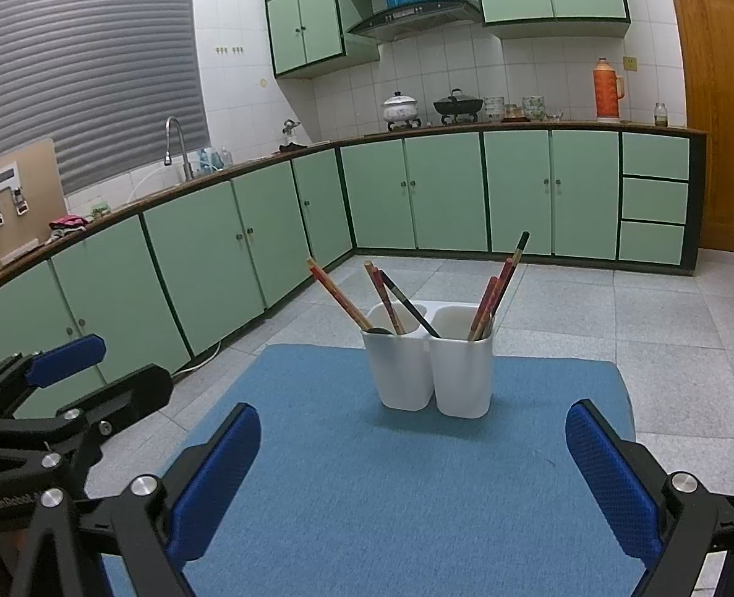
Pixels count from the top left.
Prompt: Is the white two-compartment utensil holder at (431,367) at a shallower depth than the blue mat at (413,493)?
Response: No

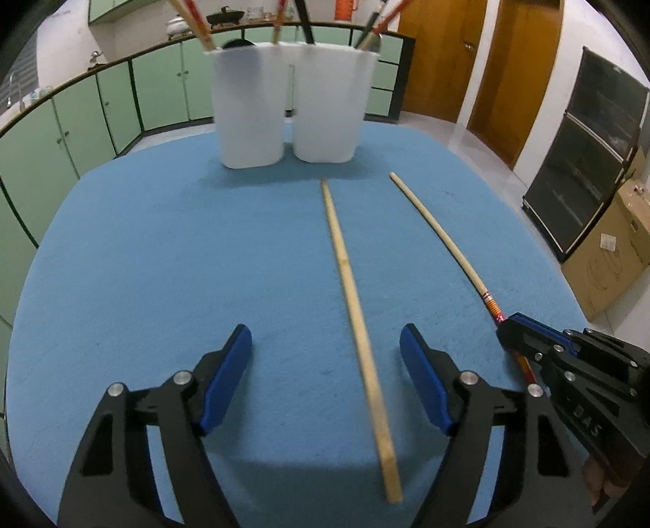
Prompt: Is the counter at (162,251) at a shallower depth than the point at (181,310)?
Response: No

